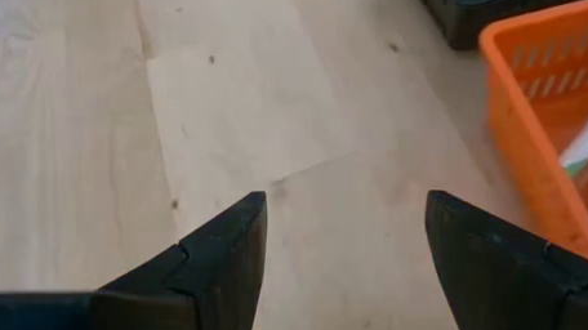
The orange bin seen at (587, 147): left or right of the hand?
right
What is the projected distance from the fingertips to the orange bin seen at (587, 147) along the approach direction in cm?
approx. 4.6 cm
